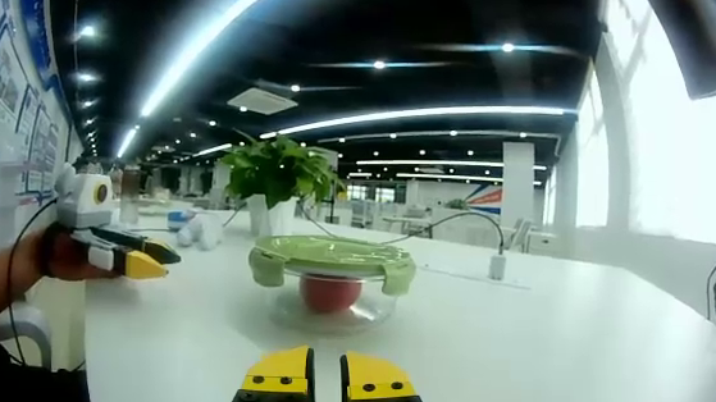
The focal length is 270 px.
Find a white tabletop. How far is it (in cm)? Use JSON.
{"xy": [532, 343], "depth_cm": 20.8}
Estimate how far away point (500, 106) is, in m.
3.54
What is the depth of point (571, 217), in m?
3.19
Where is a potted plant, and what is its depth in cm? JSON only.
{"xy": [282, 178], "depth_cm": 74.7}
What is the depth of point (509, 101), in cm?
342.8
